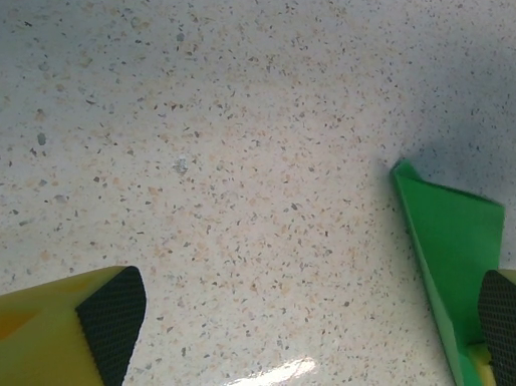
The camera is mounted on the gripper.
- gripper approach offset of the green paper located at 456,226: 16.0 cm.
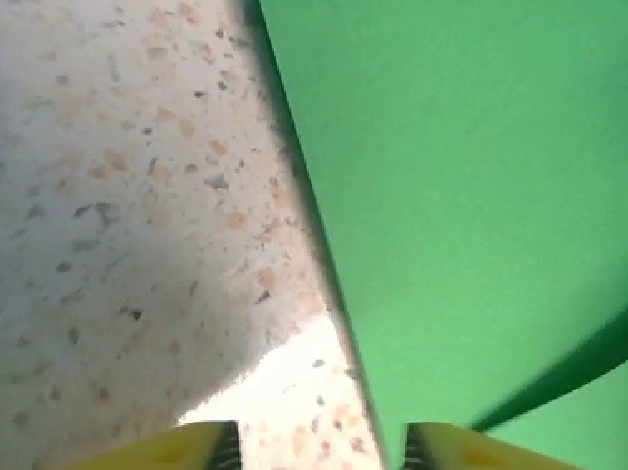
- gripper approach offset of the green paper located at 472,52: 5.6 cm.
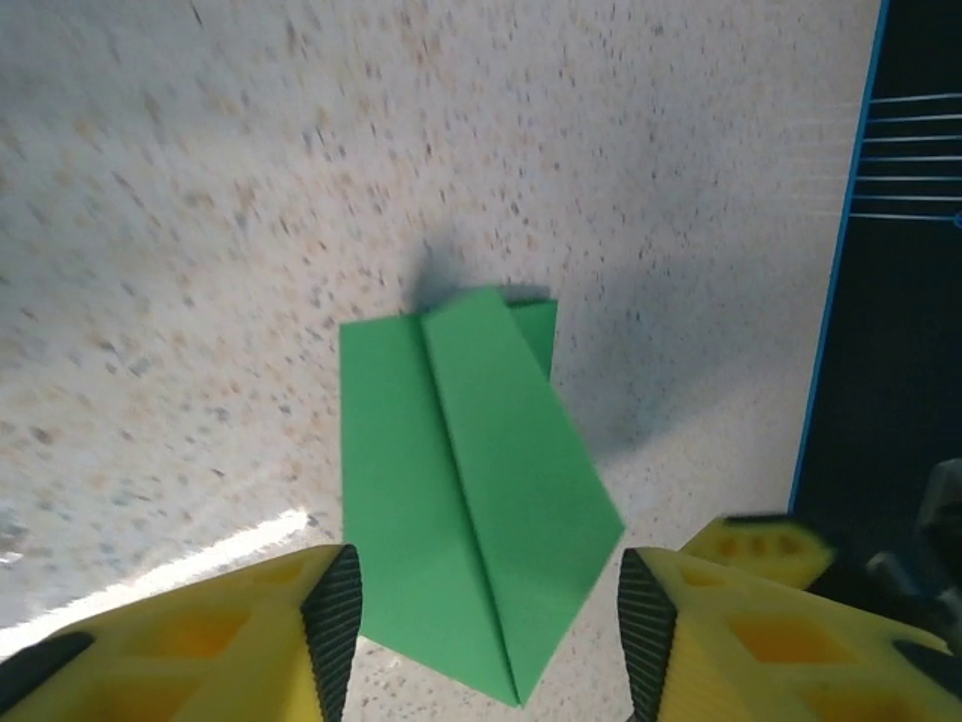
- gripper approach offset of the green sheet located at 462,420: 9.8 cm.
